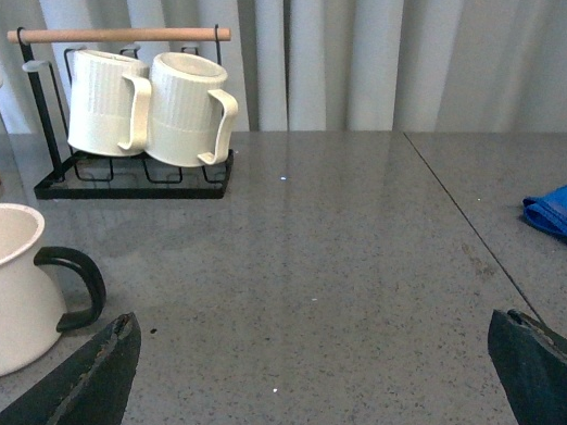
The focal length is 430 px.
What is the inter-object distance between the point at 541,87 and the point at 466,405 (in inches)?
26.06

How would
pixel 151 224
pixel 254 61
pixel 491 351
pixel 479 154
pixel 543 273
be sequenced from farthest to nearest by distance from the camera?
pixel 254 61 → pixel 479 154 → pixel 151 224 → pixel 543 273 → pixel 491 351

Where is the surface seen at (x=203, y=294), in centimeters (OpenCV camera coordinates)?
(-6.6, 6.7, 35.2)

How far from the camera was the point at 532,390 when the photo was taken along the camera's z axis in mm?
86

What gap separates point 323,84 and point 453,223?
348 millimetres

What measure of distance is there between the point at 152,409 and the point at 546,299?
0.312 m

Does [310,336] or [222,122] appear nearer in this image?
[310,336]

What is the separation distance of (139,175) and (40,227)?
29.1 cm

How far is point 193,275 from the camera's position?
1.229 feet

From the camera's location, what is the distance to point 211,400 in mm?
263

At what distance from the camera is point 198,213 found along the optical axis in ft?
1.560

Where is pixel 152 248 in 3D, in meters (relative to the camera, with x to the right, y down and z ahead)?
(-0.126, 0.035, 0.412)

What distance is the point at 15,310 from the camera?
25.9 centimetres

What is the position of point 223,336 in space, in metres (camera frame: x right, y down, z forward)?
(-0.044, 0.090, 0.311)

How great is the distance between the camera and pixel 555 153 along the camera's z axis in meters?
0.647

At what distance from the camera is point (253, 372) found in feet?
0.928

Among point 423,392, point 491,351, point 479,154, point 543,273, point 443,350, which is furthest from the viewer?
point 479,154

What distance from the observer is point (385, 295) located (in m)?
0.355

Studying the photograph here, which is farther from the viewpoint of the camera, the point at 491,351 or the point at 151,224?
the point at 151,224

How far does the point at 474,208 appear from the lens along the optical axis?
19.40 inches

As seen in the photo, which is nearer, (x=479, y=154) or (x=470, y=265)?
(x=470, y=265)

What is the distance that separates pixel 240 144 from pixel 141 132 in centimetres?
25.1

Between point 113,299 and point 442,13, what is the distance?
0.613 meters
